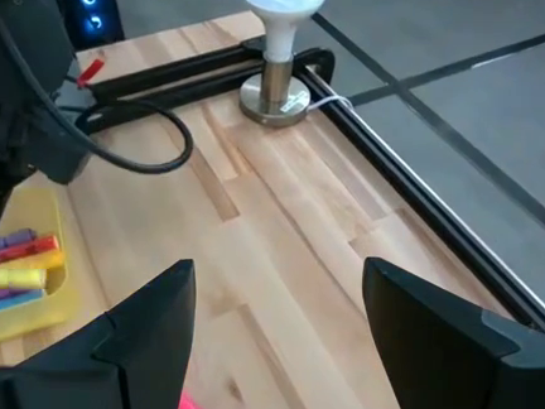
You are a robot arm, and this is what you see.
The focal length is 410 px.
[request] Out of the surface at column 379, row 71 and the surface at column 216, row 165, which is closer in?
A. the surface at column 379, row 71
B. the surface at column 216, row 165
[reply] B
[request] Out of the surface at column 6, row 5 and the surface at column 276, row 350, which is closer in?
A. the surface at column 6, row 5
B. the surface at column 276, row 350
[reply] A
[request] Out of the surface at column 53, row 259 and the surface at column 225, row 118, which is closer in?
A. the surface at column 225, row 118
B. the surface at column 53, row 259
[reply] B
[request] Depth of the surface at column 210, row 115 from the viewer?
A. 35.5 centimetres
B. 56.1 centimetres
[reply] B
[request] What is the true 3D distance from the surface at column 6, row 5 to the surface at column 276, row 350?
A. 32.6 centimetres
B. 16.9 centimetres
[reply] A
